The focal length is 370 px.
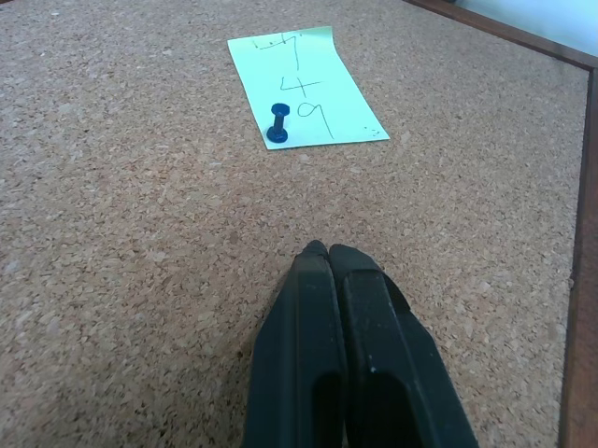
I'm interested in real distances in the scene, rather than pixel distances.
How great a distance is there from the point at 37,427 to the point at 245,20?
19.4cm

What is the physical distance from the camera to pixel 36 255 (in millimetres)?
96

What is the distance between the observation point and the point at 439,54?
20.4cm

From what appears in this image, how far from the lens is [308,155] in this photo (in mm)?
135

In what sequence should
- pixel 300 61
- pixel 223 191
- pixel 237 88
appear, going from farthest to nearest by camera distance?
1. pixel 300 61
2. pixel 237 88
3. pixel 223 191

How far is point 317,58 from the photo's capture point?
0.588 feet

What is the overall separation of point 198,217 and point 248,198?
0.02m

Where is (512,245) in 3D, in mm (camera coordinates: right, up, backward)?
(72, -6, -123)

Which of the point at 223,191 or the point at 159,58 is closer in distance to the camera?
the point at 223,191

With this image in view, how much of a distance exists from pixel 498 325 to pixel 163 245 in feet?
0.32

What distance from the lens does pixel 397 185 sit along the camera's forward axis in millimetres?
133

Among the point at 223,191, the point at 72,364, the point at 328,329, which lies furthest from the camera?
the point at 223,191

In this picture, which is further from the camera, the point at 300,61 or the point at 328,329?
the point at 300,61

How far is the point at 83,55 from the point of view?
0.15 m

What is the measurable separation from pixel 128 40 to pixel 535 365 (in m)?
0.20

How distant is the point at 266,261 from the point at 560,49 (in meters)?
0.24

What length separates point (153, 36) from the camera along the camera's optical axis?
0.556 ft

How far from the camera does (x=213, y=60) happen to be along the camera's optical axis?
165 mm

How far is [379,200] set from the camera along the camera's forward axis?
127 mm

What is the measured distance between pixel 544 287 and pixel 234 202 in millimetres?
102

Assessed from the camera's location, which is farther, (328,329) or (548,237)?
(548,237)

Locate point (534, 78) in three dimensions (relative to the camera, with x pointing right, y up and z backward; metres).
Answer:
(0.133, 0.084, -0.204)

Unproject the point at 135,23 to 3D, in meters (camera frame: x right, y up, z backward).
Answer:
(-0.078, 0.098, -0.174)
